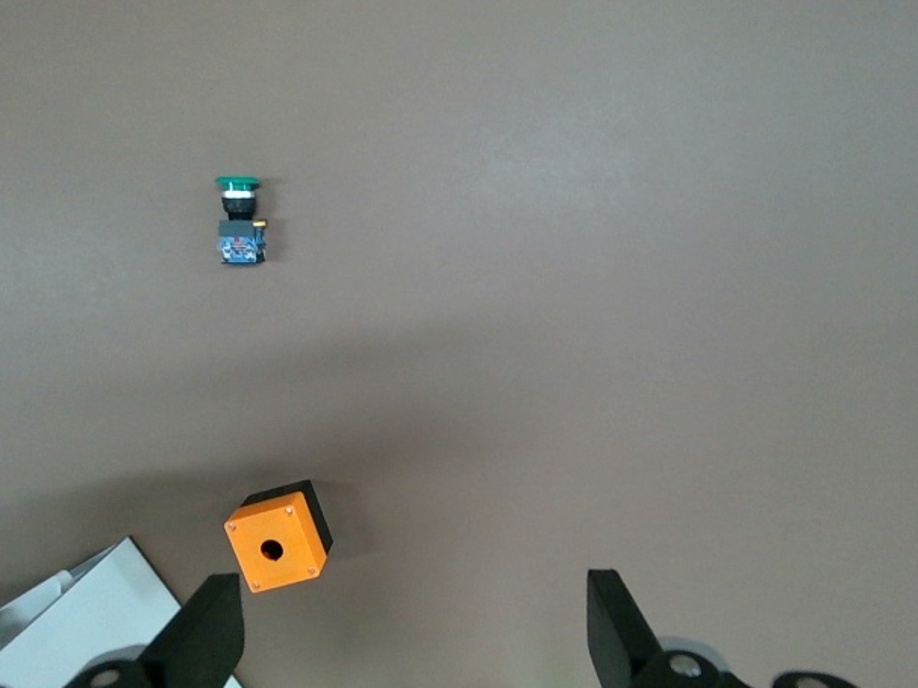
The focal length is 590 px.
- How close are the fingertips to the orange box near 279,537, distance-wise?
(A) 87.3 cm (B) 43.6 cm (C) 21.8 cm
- (B) 43.6 cm
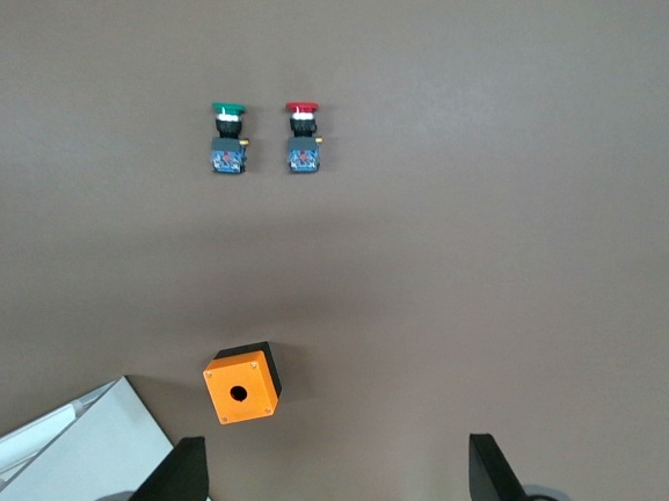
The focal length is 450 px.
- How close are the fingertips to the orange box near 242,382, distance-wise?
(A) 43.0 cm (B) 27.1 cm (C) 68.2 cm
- (A) 43.0 cm
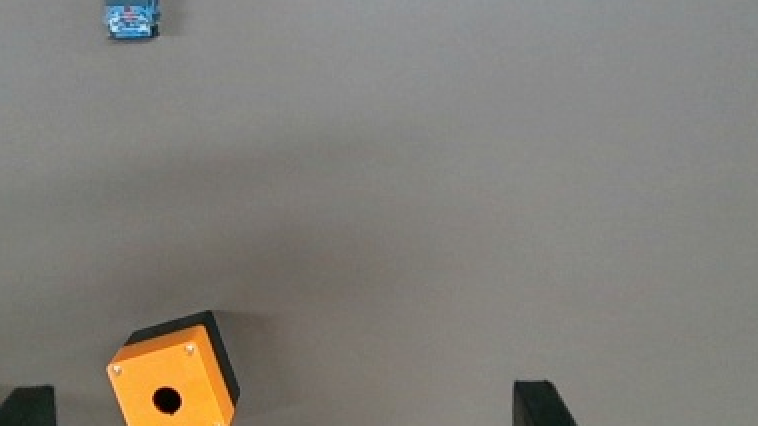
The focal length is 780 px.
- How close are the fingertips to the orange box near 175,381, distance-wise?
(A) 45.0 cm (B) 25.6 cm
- (A) 45.0 cm
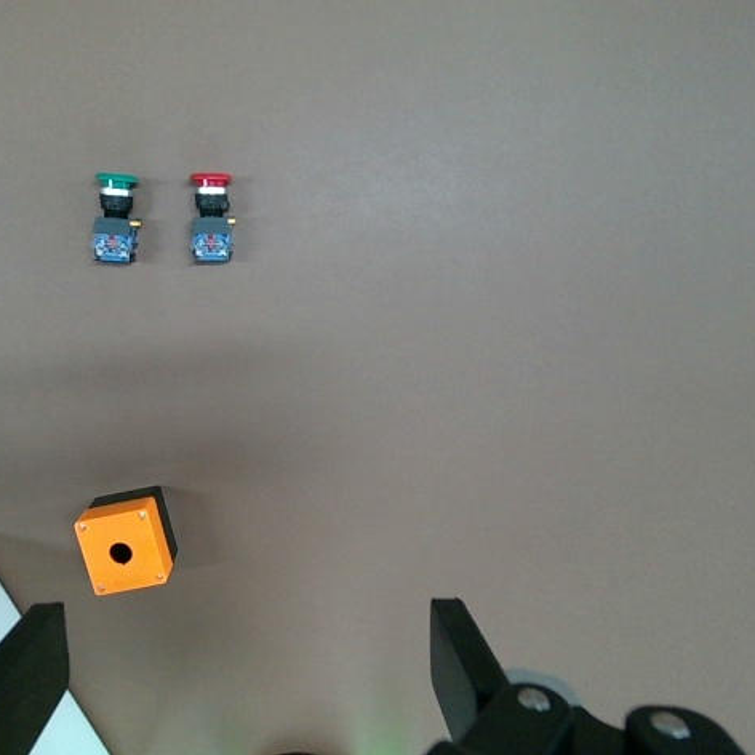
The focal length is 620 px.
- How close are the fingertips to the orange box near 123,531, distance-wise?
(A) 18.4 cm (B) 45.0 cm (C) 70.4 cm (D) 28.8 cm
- (B) 45.0 cm
